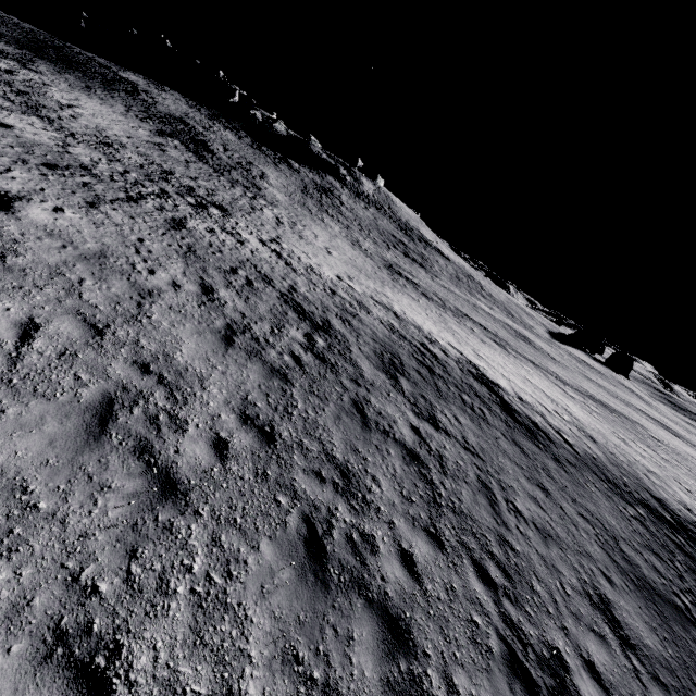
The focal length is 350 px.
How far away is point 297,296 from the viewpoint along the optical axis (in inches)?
572

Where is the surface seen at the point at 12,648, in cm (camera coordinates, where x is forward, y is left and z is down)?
(343, 330, 296)

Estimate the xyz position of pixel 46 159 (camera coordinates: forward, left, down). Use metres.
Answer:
(13.77, 11.94, -7.46)

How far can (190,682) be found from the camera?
3865 mm

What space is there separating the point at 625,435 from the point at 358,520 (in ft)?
79.9

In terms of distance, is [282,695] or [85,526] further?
[85,526]

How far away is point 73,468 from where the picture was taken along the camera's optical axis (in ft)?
16.1

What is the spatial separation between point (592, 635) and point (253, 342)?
33.5ft

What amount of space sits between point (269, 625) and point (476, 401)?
1175 cm

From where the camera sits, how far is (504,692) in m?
5.50

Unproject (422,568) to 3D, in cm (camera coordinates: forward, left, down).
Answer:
(655, -140, 414)

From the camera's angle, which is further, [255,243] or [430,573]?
[255,243]

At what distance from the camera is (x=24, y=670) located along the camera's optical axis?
3361 mm

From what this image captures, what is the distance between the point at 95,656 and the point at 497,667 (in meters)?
5.91

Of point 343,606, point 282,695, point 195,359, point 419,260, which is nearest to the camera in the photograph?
point 282,695

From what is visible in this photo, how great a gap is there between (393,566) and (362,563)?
2.14ft

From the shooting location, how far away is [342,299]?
1752cm

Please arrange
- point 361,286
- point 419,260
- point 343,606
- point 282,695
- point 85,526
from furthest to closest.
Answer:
point 419,260 → point 361,286 → point 343,606 → point 85,526 → point 282,695

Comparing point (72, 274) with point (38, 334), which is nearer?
point (38, 334)

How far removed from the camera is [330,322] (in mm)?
13867

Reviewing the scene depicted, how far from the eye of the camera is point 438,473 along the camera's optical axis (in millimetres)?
9062

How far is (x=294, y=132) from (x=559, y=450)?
86.3 meters

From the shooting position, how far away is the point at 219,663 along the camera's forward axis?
13.5 ft
